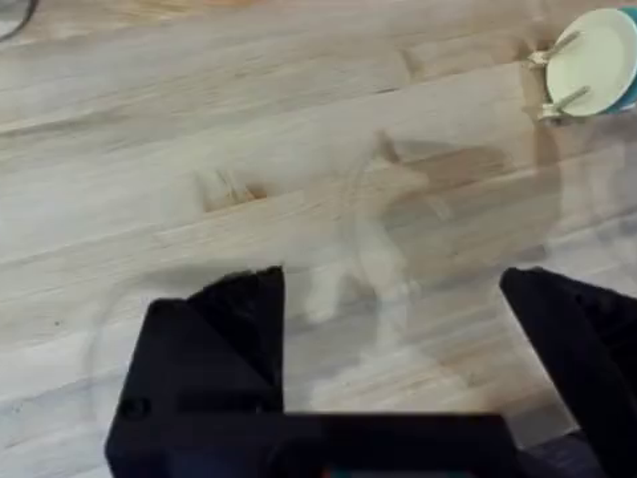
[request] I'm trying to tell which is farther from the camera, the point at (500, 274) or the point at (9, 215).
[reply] The point at (500, 274)
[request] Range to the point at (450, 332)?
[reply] 57.2 centimeters
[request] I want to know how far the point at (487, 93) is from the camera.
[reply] 62.0 centimeters
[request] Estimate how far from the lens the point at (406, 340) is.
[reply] 56.0 centimeters
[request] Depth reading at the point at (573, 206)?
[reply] 62.5 centimeters
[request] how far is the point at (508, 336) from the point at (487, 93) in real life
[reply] 29.8 centimeters
